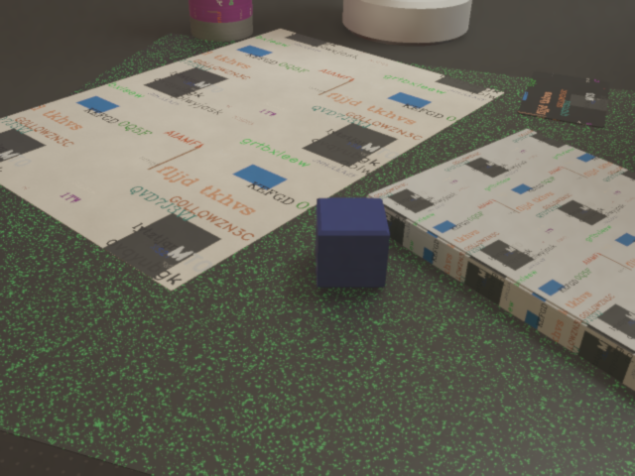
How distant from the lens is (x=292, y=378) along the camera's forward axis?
9.75 inches

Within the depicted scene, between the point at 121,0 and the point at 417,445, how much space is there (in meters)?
0.564

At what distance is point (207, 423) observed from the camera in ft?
0.753

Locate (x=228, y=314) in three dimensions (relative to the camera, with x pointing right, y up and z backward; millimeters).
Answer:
(-35, -31, -276)

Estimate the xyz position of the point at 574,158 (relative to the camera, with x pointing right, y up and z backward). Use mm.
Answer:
(136, 42, -365)

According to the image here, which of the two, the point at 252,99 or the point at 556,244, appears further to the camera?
the point at 252,99

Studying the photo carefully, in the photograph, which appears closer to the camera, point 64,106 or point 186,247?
point 186,247

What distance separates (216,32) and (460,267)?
0.345 meters

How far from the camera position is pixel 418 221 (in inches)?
12.18

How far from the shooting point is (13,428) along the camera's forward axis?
0.226m

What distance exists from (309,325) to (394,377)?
4.1 centimetres

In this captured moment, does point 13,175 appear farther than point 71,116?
No

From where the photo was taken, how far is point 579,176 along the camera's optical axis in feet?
1.144

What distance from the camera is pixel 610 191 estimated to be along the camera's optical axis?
33.6 cm

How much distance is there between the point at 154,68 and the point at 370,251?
29.3cm

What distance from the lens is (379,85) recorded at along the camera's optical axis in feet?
1.592

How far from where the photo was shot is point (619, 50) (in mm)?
565
